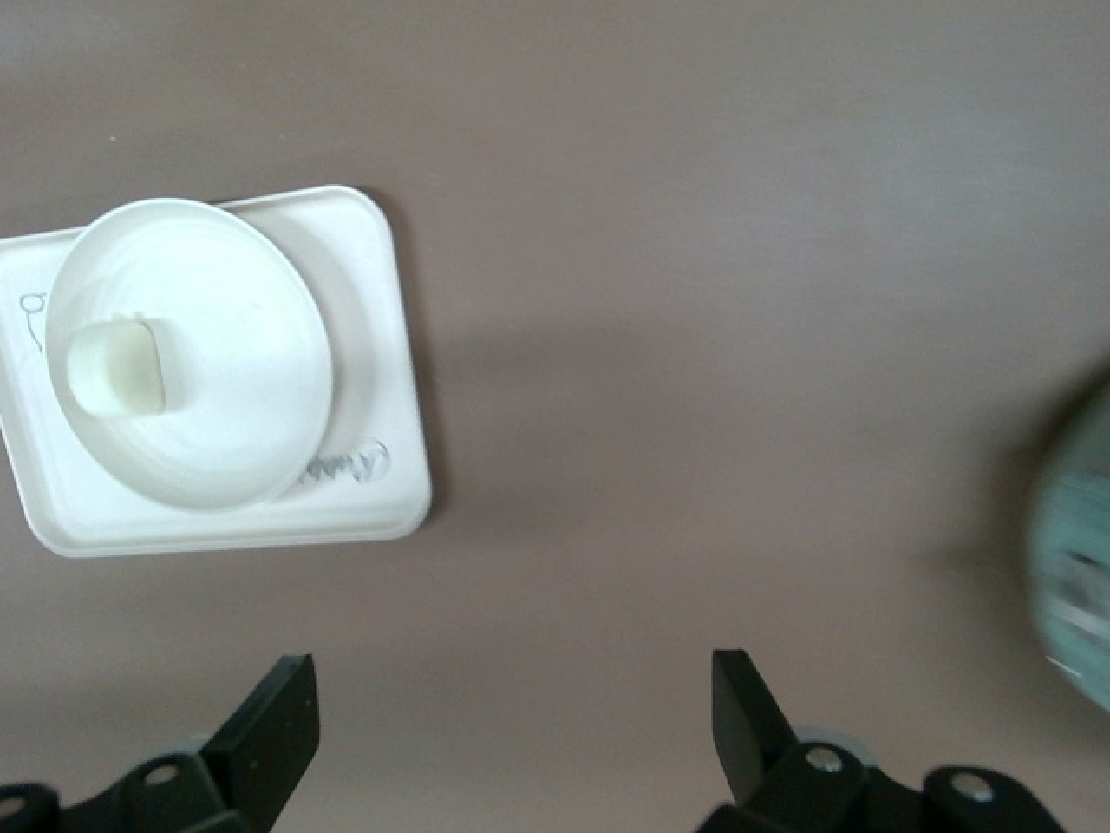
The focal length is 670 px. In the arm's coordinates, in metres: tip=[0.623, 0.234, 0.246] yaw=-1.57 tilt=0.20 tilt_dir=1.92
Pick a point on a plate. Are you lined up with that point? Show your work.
Plate: pixel (179, 268)
Where the gripper would land: (613, 443)
Error right in the image ≈ -0.270 m
Error up in the image ≈ 0.108 m
Image right, in the arm's axes = (cos(yaw), sin(yaw)) = (cos(-1.57), sin(-1.57)) = (0.001, -1.000)
Image up, in the arm's axes = (-sin(yaw), cos(yaw)) = (1.000, 0.001)
Move = error right * image right + error up * image up = -0.270 * (0.001, -1.000) + 0.108 * (1.000, 0.001) = (0.108, 0.270) m
New position = tip + move = (0.623, 0.234) + (0.108, 0.270) = (0.731, 0.504) m
Distance to move = sqrt(0.108^2 + 0.270^2) = 0.291 m
Lined up (within 0.02 m)? 0.291 >= 0.02, so no
